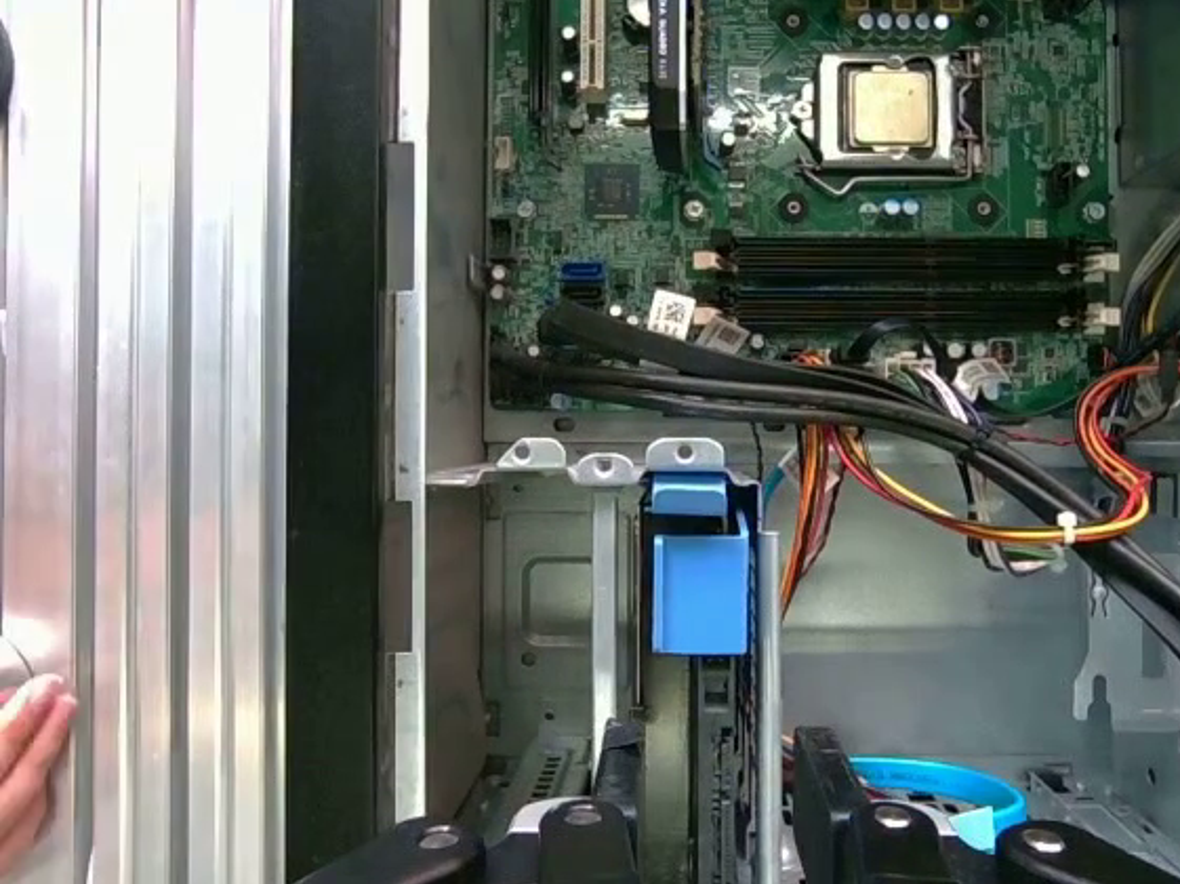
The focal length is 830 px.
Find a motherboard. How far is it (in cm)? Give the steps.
Location: (842, 102)
Edges: (489, 159), (1107, 159)
Size in pixels = 1107 - 489 = 618 px
Physical size: about 24.4 cm
Depth = focal length * physical size / size in pixels = 830 * 24.4 / 618 = 32.8 cm
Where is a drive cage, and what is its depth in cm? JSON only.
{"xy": [604, 596], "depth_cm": 18.8}
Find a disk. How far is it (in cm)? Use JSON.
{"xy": [699, 586], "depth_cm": 18.3}
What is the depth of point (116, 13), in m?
0.347
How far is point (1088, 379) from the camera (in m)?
0.324
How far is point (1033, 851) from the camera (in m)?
0.102
